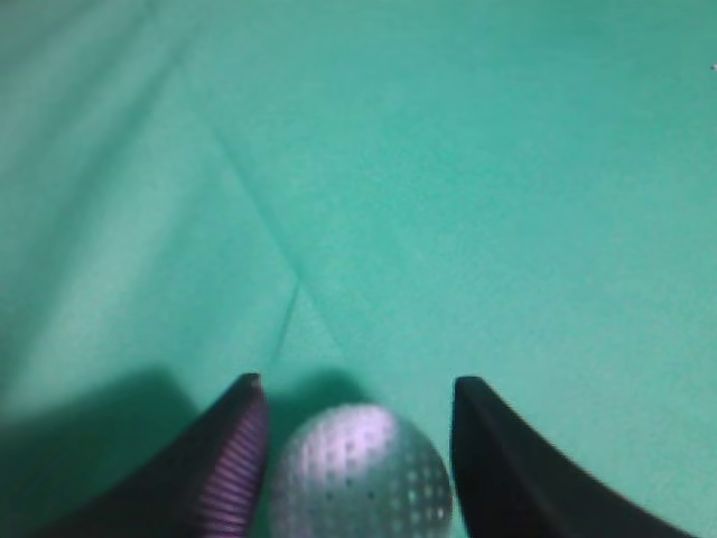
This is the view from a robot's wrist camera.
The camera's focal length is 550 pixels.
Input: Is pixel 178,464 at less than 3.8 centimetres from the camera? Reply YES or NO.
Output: NO
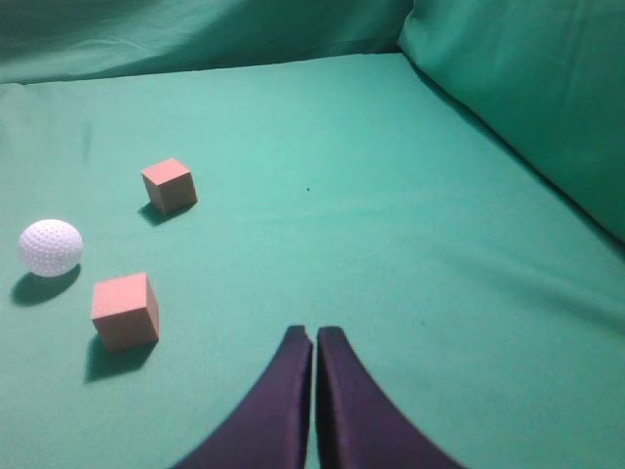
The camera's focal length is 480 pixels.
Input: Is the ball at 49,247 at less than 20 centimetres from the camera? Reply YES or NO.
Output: NO
